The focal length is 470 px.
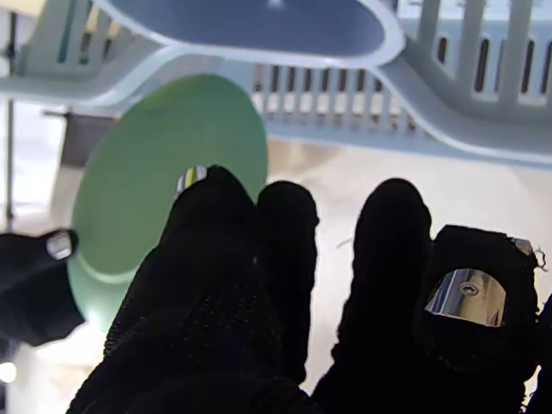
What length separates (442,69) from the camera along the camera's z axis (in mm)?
205

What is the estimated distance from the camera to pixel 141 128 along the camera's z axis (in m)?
0.32

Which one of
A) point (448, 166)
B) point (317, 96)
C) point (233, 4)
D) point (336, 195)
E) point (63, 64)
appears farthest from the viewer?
point (336, 195)

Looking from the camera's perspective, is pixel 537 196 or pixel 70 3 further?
pixel 537 196

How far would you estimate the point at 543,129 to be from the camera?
18.2 centimetres

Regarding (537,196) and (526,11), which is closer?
(526,11)

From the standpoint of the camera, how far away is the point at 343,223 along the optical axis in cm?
73.1

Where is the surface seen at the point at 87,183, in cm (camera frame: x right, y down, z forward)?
(-12.6, -1.6, 33.9)

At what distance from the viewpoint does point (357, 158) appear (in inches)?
27.90

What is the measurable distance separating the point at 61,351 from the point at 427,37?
1213 millimetres

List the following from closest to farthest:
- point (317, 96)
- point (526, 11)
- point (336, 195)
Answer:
point (526, 11)
point (317, 96)
point (336, 195)

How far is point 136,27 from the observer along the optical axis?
24.9 cm

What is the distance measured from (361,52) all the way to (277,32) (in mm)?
50

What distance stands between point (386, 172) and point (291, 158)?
0.20 metres

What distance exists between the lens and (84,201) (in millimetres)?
336

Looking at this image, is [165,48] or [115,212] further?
[115,212]

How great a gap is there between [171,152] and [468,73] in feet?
0.60

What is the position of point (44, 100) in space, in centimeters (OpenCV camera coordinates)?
(-14.2, -6.7, 31.1)

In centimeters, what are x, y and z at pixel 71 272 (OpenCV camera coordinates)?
(-13.3, 4.3, 33.1)

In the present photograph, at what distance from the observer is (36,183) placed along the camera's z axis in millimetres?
1895

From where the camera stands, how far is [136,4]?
24.2cm

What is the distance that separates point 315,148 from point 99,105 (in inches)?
19.98

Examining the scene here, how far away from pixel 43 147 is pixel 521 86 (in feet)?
6.04
